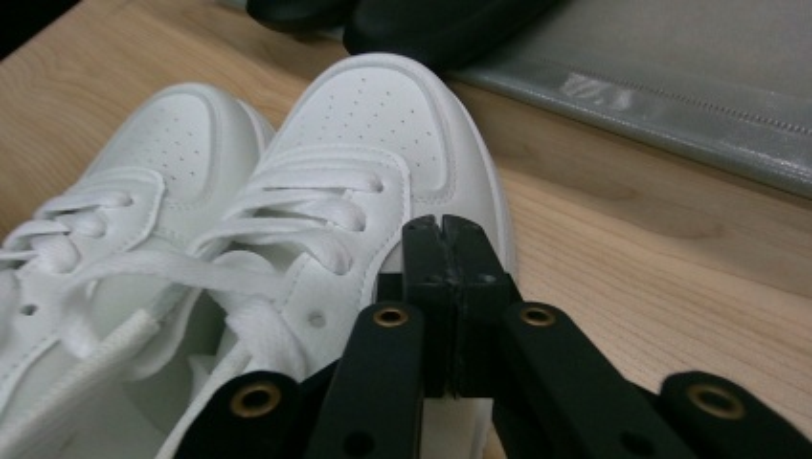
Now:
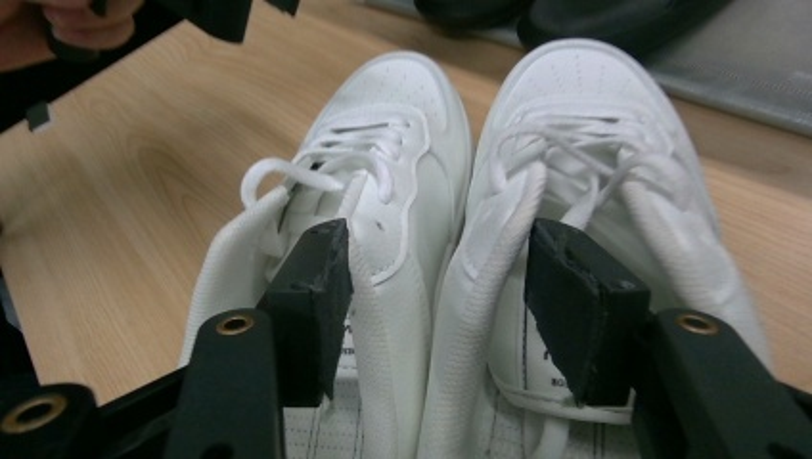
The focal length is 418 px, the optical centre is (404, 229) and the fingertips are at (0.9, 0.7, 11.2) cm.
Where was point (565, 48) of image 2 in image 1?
[357, 68]
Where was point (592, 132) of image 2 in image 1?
[302, 214]
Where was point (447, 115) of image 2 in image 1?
[209, 171]
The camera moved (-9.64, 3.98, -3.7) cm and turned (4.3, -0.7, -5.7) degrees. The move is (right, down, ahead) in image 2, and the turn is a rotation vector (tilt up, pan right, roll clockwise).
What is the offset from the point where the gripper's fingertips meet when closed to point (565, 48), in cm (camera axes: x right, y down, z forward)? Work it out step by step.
In image 1: (357, 68)
Lens distortion: small
With the camera's turn undone = (357, 68) rotated by (-4.3, 0.7, 5.7) degrees = (378, 100)
Disparity in x = 378 - 565 = -187 px
Pixels from centre = 378 - 404 = -26 px
Depth = (focal length * move right - pixels from centre * move ahead) / disparity = (418 * (-9.64) - (-26) * (-3.7)) / (-187) = (-4029.52 - 96.2) / (-187) = -4125.72 / (-187) = 22.1 cm
Right of the camera = (x - centre x) * depth / focal length = (565 - 404) * 22.1 / 418 = 8.5 cm
Down from the camera = (y - centre y) * depth / focal length = (48 - 229) * 22.1 / 418 = -9.6 cm
Offset = (right, down, depth) - fingertips = (8.5, -9.6, 22.1) - (0.9, 0.7, 11.2) = (7.6, -10.3, 10.9) cm
Would the fingertips close on that exact spot? no
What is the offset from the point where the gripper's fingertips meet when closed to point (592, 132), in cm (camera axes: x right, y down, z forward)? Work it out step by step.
In image 1: (302, 214)
Lens distortion: small
With the camera's turn undone = (302, 214) rotated by (-4.3, 0.7, 5.7) degrees = (308, 236)
Disparity in x = 308 - 592 = -284 px
Pixels from centre = 308 - 404 = -96 px
Depth = (focal length * move right - pixels from centre * move ahead) / disparity = (418 * (-9.64) - (-96) * (-3.7)) / (-284) = (-4029.52 - 355.2) / (-284) = -4384.72 / (-284) = 15.4 cm
Right of the camera = (x - centre x) * depth / focal length = (592 - 404) * 15.4 / 418 = 6.9 cm
Down from the camera = (y - centre y) * depth / focal length = (132 - 229) * 15.4 / 418 = -3.6 cm
Offset = (right, down, depth) - fingertips = (6.9, -3.6, 15.4) - (0.9, 0.7, 11.2) = (6.0, -4.3, 4.2) cm
Would the fingertips close on that exact spot? no
